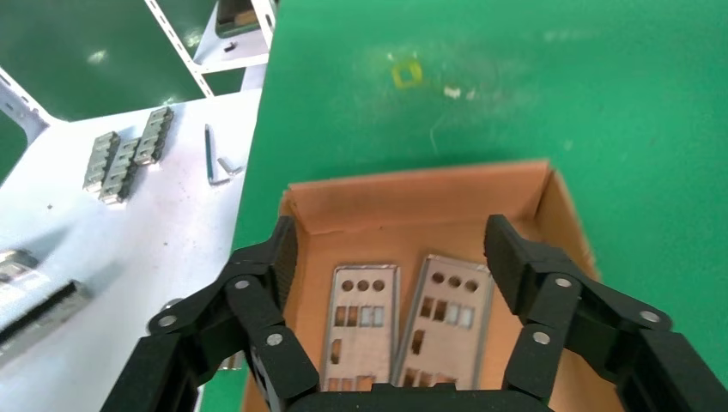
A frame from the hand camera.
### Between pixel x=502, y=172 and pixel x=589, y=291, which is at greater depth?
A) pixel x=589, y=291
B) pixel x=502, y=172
B) pixel x=502, y=172

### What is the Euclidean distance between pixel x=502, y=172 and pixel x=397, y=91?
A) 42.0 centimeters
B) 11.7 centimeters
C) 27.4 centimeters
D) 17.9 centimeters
D) 17.9 centimeters

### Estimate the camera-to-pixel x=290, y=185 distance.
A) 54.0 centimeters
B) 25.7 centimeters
B) 25.7 centimeters

